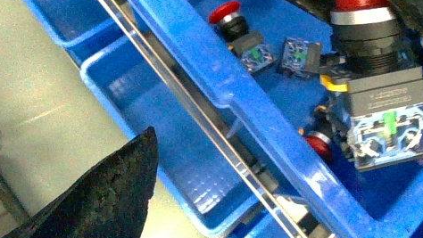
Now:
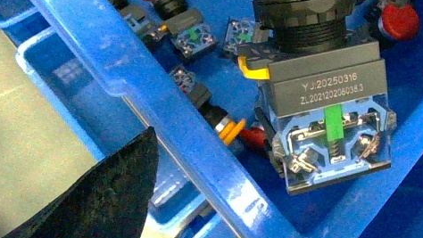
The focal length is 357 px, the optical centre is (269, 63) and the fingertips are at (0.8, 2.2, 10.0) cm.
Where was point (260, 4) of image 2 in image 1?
[340, 40]
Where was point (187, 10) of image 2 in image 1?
[249, 32]
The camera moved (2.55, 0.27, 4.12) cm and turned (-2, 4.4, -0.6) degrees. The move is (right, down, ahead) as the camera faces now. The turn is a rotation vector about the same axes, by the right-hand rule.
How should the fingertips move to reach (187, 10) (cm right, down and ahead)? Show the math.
Same point in image 1: (249, 32)
Lens distortion: small
Corrected for the turn = (249, 32) rotated by (2, -4.4, 0.6) degrees = (222, 19)
Parallax in x = 222 − 187 = 35 px
Pixels from centre = 222 − 269 = -47 px
Depth = (focal length × move right − pixels from centre × move ahead) ÷ parallax = (357 × 2.55 − (-47) × 4.12) ÷ 35 = (910.35 − (-193.64)) ÷ 35 = 1103.99 ÷ 35 = 31.5 cm
Right of the camera = (x − centre x) × depth ÷ focal length = (187 − 269) × 31.5 ÷ 357 = -7.2 cm
Down from the camera = (y − centre y) × depth ÷ focal length = (10 − 63) × 31.5 ÷ 357 = -4.7 cm
Offset = (right, down, depth) − fingertips = (-7.2, -4.7, 31.5) − (0.8, 2.2, 10.0) = (-8.0, -6.9, 21.5) cm
Would the fingertips close on that exact spot? no
